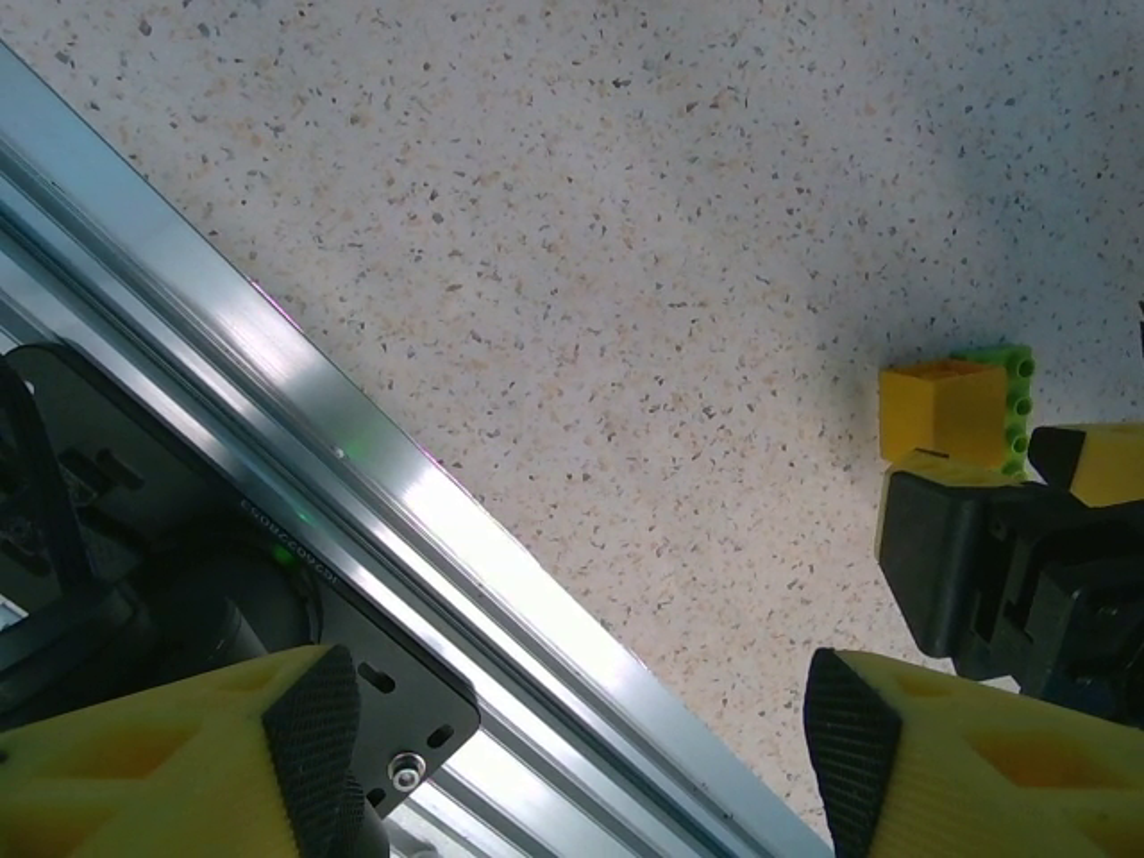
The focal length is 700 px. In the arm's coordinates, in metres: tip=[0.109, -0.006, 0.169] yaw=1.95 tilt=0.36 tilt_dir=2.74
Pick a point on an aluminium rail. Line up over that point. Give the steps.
Aluminium rail: at (360, 467)
Spot straight below the gripper: (469, 427)
Gap right in the image: about -0.039 m
Gap up in the image: about -0.014 m
Image right, in the arm's axes = (cos(yaw), sin(yaw)) = (cos(1.95), sin(1.95)) = (-0.370, 0.929)
Image up, in the arm's axes = (-sin(yaw), cos(yaw)) = (-0.929, -0.370)
Move = gap right * image right + gap up * image up = -0.039 * (-0.370, 0.929) + (-0.014) * (-0.929, -0.370) = (0.027, -0.031) m
Target = tip + move = (0.109, -0.006) + (0.027, -0.031) = (0.136, -0.037) m
Distance to move = sqrt(0.027^2 + (-0.031)^2) = 0.041 m
Already lined up (within 0.02 m)? 0.041 >= 0.02, so no
